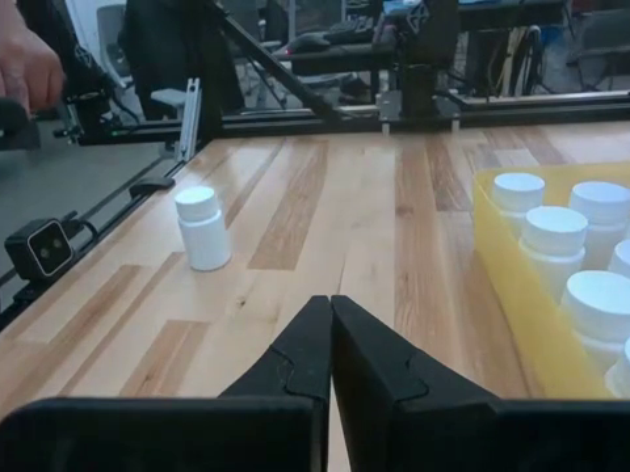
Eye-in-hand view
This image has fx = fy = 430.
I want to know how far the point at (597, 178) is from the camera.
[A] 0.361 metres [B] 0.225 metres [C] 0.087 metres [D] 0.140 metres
A
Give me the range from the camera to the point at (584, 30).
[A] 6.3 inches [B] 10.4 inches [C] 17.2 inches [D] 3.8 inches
B
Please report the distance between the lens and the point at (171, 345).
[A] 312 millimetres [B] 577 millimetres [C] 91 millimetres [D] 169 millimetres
A
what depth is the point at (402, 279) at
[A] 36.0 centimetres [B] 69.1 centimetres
A
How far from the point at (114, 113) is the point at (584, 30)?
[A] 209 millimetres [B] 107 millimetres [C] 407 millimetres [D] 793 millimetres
D
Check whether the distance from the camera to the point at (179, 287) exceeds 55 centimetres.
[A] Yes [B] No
B
